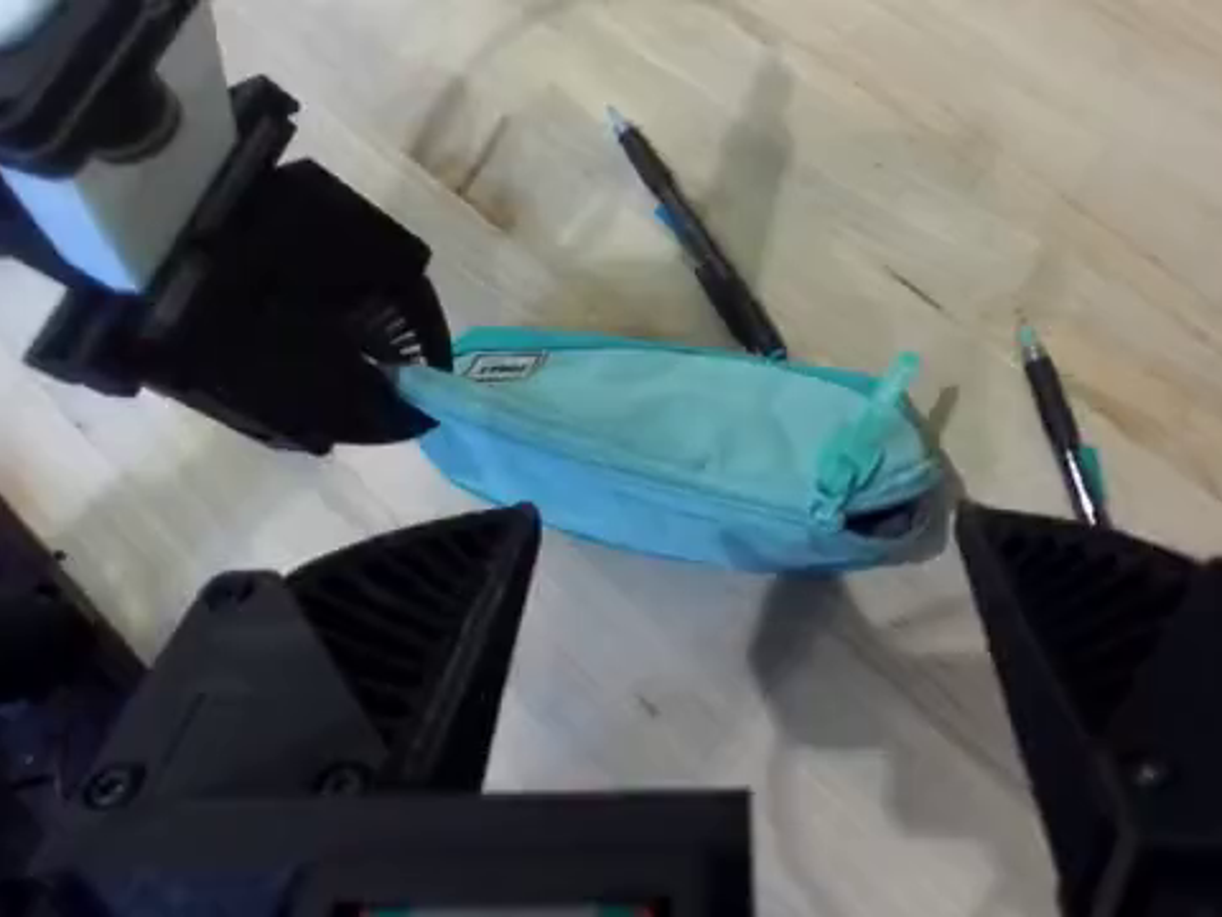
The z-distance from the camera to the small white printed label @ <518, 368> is 38.4 centimeters.
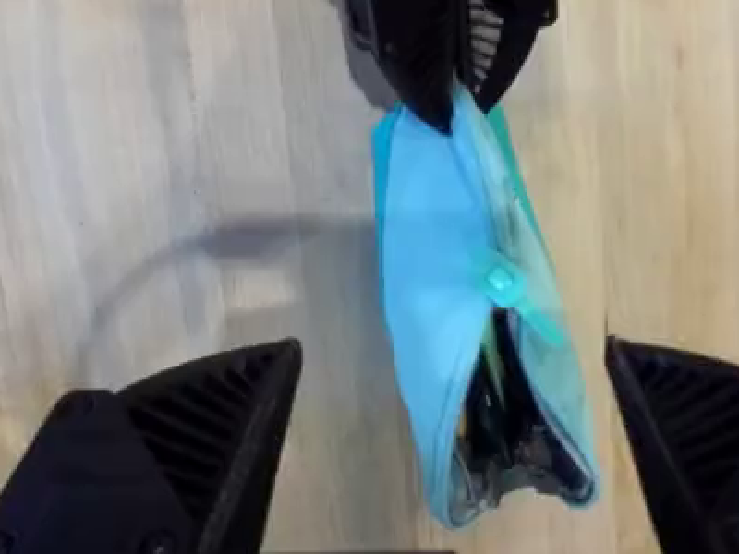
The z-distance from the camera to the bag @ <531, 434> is 36.5 centimeters.
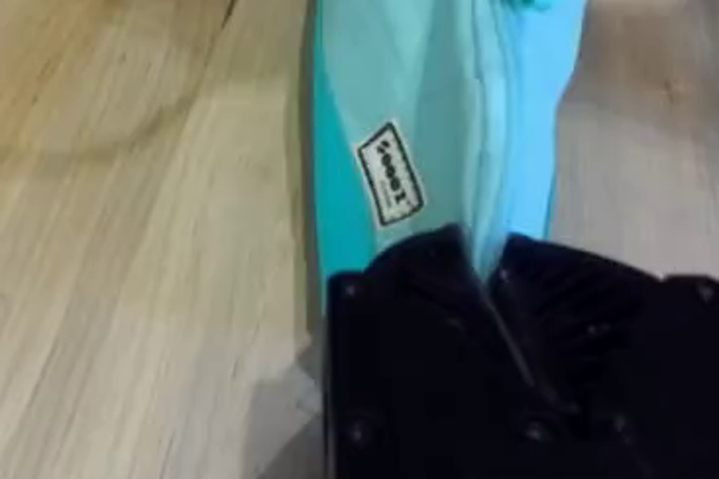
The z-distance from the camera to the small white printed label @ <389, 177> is 21.1 centimeters.
